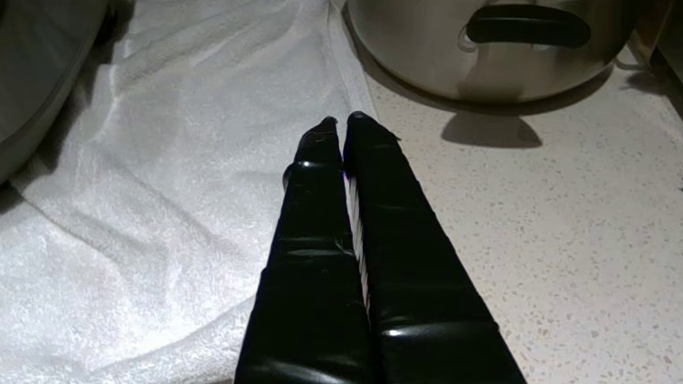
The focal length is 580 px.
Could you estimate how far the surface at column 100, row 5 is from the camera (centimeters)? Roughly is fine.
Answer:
Roughly 48 centimeters.
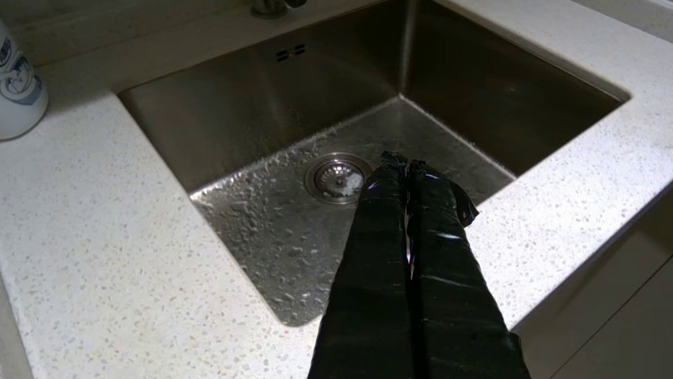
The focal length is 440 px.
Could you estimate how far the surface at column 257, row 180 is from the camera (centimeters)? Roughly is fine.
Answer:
Roughly 73 centimeters.
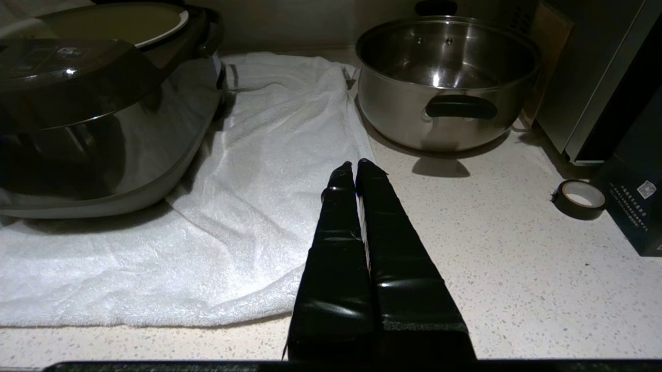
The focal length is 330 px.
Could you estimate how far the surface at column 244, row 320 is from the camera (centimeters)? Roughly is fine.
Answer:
Roughly 31 centimeters.
